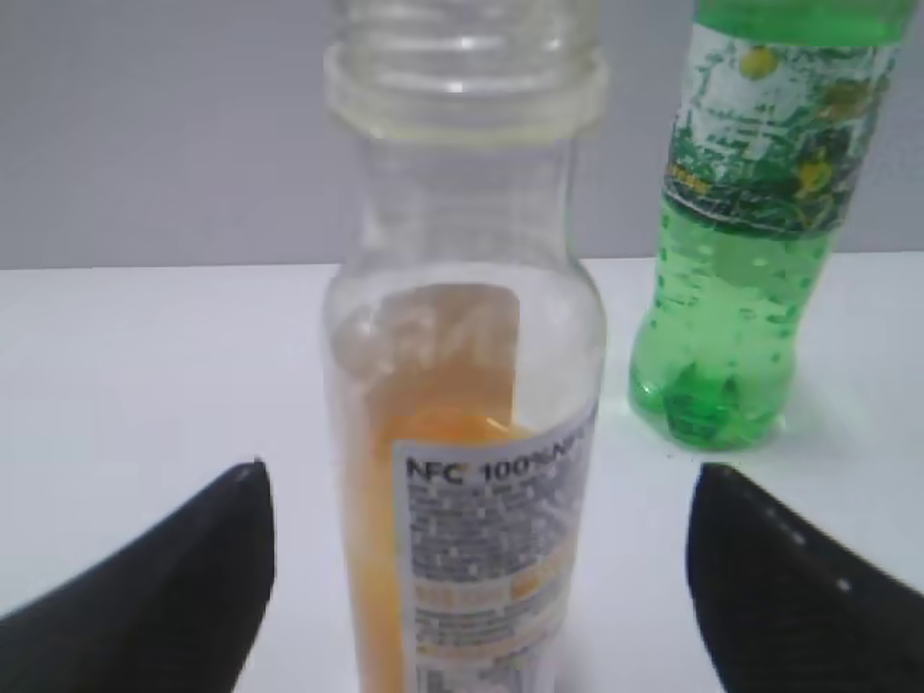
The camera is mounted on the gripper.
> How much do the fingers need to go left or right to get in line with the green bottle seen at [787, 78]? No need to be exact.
9 centimetres right
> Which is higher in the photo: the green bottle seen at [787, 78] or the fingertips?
the green bottle seen at [787, 78]
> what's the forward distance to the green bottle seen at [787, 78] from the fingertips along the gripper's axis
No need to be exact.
12 centimetres
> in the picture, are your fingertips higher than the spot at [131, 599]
yes
